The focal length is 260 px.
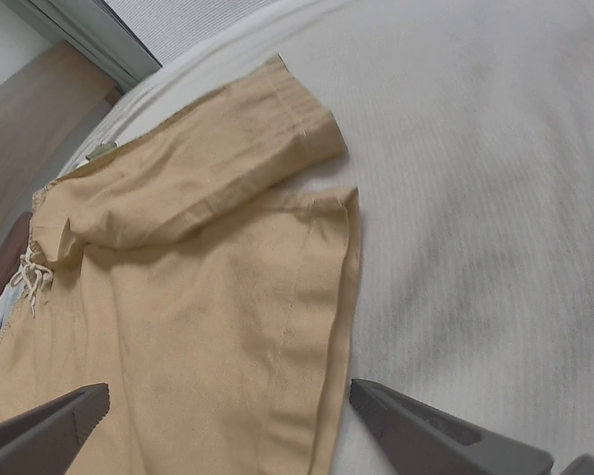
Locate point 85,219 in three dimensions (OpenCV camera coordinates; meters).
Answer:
(-0.196, -0.021, 0.189)

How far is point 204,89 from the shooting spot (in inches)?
14.32

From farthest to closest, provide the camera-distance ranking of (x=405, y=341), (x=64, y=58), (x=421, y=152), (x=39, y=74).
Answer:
(x=64, y=58), (x=39, y=74), (x=421, y=152), (x=405, y=341)

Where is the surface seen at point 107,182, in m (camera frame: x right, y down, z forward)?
(-0.245, -0.079, 0.279)

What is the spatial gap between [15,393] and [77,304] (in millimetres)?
149

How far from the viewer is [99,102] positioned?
961mm

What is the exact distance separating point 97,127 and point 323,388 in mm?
1278

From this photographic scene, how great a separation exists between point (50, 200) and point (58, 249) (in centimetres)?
15.7

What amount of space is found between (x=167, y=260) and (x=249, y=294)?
3.06 inches

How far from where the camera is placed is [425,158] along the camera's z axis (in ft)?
0.409

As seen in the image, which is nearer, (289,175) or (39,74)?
(289,175)

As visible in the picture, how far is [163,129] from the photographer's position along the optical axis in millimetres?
331

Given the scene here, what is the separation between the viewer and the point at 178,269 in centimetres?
15.6

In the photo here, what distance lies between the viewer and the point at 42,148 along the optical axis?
27.13 inches

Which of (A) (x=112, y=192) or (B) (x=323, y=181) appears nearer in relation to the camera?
(B) (x=323, y=181)

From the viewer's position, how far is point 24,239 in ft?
1.106

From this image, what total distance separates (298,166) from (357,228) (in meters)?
0.055

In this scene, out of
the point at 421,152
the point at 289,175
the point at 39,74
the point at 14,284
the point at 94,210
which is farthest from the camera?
the point at 39,74

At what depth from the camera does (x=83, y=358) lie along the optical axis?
147mm

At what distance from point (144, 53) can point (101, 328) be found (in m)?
1.360

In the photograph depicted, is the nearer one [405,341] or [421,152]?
[405,341]

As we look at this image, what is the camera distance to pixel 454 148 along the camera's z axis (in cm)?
12.1

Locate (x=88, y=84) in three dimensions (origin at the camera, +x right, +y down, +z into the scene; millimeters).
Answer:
(-954, -790, 886)
